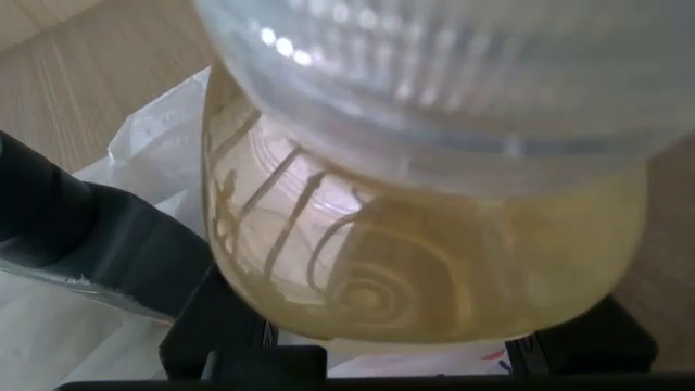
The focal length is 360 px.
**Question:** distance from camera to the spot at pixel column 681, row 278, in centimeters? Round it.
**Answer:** About 15 cm.

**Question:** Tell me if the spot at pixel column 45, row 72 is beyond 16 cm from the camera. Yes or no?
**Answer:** Yes.

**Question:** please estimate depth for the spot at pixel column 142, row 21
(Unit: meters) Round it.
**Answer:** About 0.32 m.

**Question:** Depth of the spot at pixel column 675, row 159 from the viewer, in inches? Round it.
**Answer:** About 7 in.

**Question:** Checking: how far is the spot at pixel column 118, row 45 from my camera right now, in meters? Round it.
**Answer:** About 0.30 m.

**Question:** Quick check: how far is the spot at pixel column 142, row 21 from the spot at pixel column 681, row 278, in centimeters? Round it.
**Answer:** About 42 cm.

